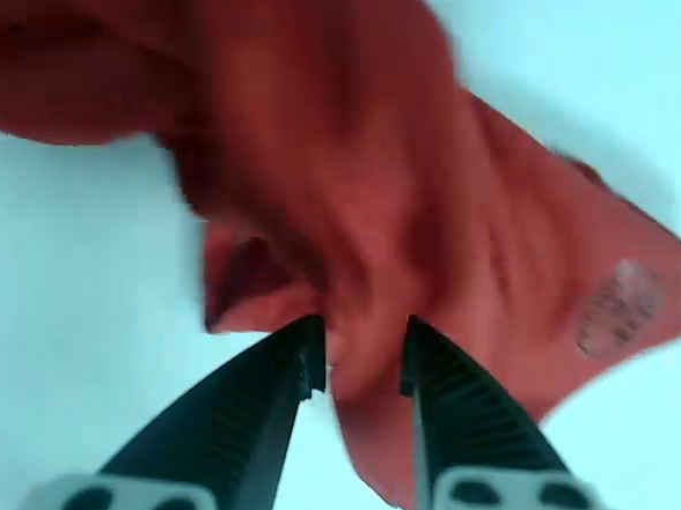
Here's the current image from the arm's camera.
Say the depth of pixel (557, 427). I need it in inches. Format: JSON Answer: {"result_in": 8.0}
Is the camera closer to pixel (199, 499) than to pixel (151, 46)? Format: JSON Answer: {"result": true}
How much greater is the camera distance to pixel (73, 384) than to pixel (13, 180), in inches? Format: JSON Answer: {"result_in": 1.2}
